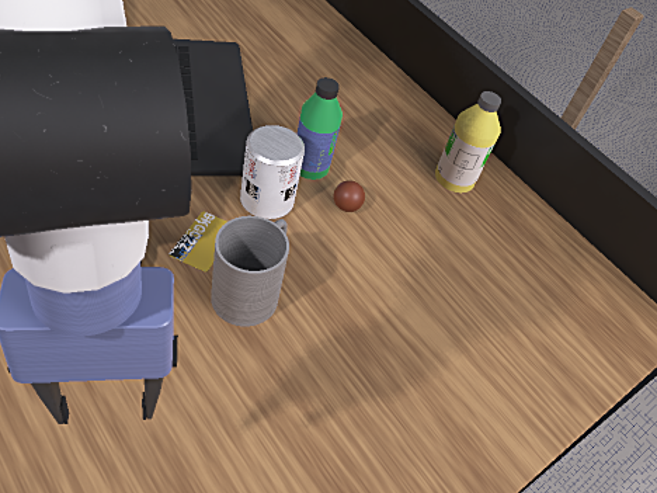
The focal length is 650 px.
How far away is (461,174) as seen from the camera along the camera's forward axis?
96.0 cm

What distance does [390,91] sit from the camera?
3.669 feet

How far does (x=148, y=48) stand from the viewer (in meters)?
0.26

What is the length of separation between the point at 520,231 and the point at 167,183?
2.572ft

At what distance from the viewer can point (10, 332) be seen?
343 mm

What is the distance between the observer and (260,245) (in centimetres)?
78.0

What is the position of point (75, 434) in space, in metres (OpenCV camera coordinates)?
(-0.252, 0.187, 0.668)

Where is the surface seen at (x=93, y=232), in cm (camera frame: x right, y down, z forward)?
(-10.0, -0.6, 28.2)

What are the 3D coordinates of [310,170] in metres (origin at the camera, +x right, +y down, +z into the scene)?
(-0.025, -0.110, 0.936)

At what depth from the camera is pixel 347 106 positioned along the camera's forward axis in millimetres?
1072

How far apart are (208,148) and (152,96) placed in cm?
70.1

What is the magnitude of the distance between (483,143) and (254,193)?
13.06 inches

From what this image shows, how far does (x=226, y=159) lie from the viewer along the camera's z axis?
36.53 inches

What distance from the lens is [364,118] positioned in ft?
3.48

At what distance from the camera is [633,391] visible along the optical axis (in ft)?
3.33

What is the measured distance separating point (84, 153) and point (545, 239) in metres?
0.83

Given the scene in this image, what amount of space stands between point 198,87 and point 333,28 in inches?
12.99
